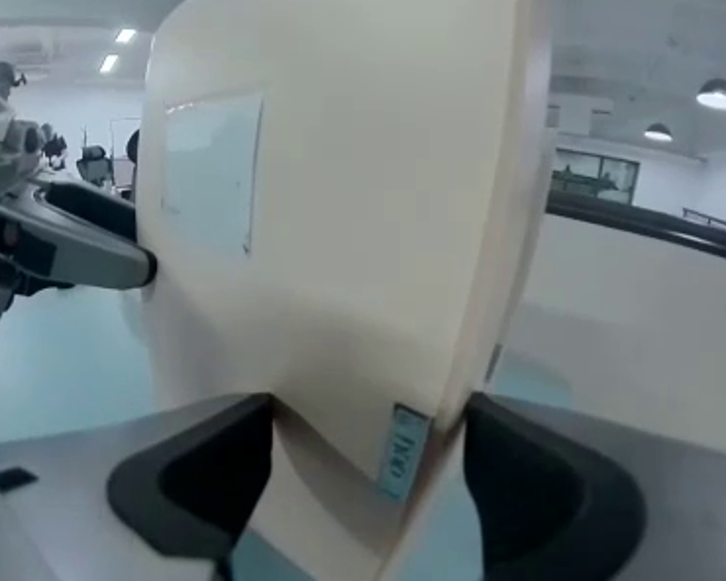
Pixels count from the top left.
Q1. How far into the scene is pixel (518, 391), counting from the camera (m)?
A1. Looks like 0.42 meters.

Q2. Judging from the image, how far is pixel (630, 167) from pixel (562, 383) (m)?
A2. Around 7.60 meters.

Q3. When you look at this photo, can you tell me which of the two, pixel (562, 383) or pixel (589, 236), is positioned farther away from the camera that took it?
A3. Pixel (562, 383) is the farther one.

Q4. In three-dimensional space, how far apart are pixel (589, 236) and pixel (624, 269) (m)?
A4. Straight line: 0.07 meters.

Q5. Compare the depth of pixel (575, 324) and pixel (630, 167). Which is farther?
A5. The farther one is pixel (630, 167).

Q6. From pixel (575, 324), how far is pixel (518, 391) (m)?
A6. Looks like 0.14 meters.

